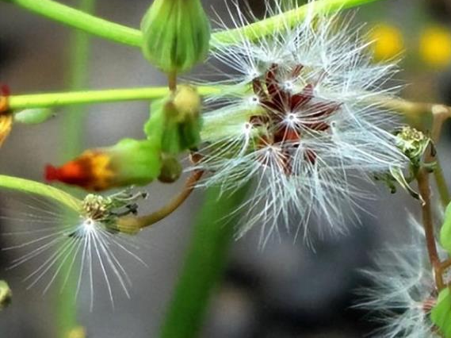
- Where along the depth axis is the dandelion-like seed at 300,120, counting from the camera? (Unit: inches) Digits only.
= 3.6
- Determine the physical width of the dandelion-like seed at 300,120. (Unit: inches) Digits only.
= 0.5
- Roughly how far is the dandelion-like seed at 300,120 from the green calyx at 176,21 in the actual scene? (Unit: inches) Digits only.
= 0.5
- Depth to the green calyx at 176,21, please. (Unit: inches) Digits only.
= 3.3
